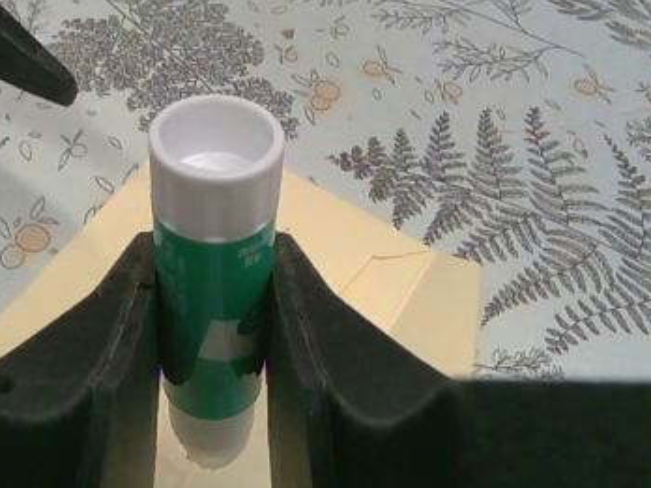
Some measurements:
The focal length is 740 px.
Prompt: Range to the envelope near (x=416, y=292) in m? Answer in JSON.
Response: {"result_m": 0.251}

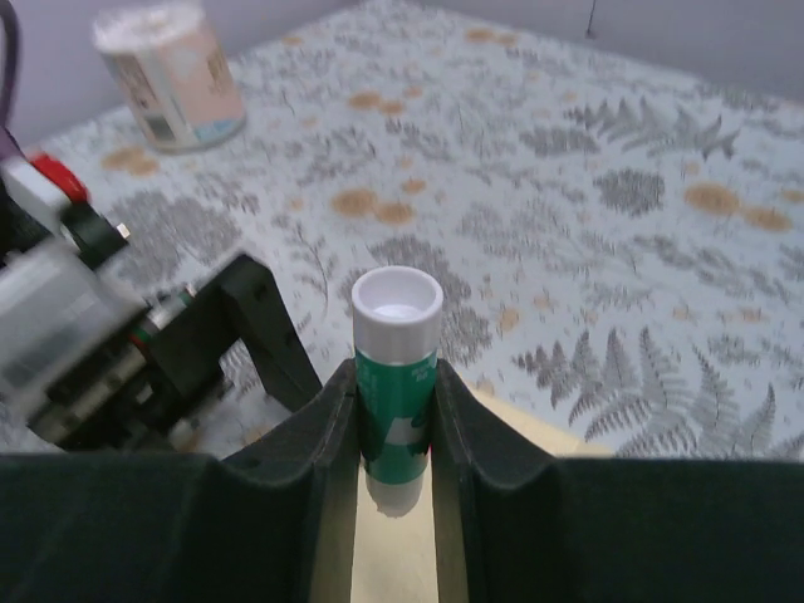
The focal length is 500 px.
Prompt: Range to the green glue stick near (x=397, y=300) in m? Answer in JSON.
Response: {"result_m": 0.108}

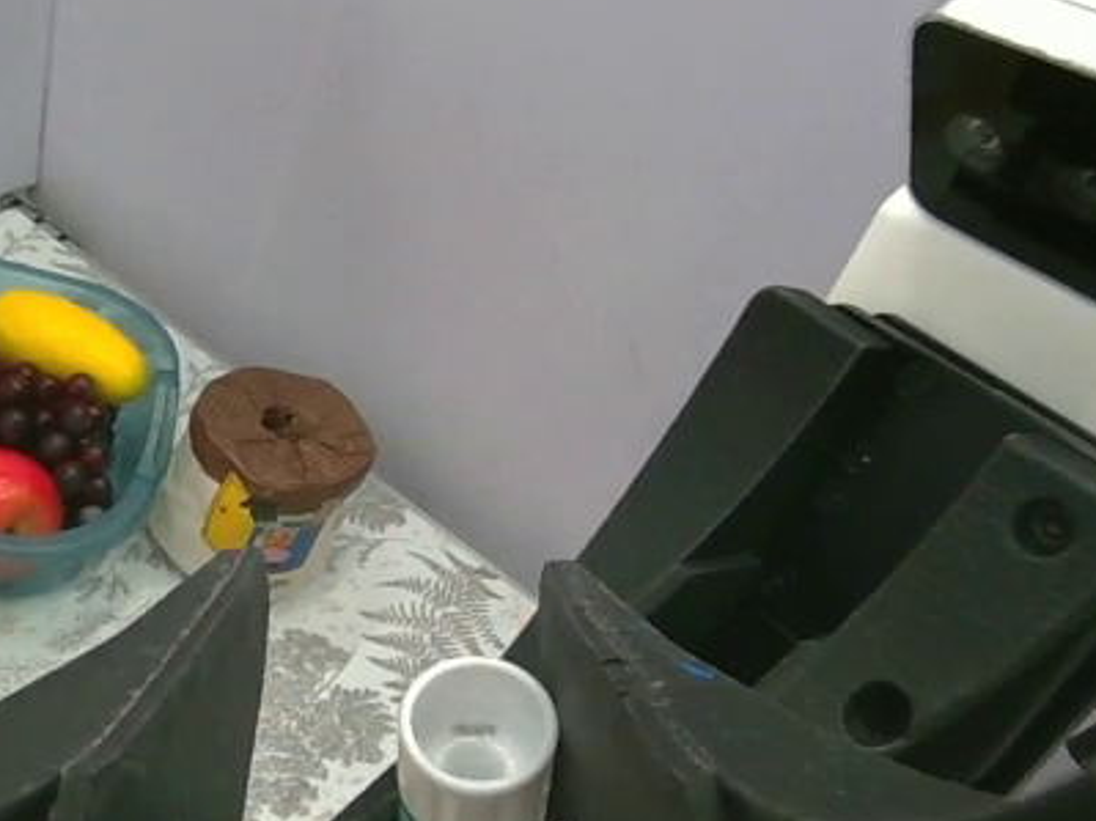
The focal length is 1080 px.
Prompt: Range to the brown lid near (x=276, y=426) in m? Answer in JSON.
Response: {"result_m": 0.675}

